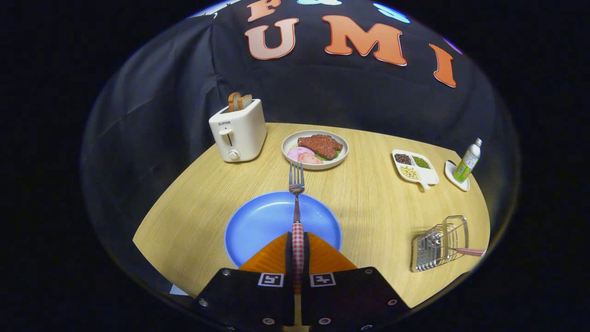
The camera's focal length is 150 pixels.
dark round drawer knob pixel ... not in the image
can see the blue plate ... yes
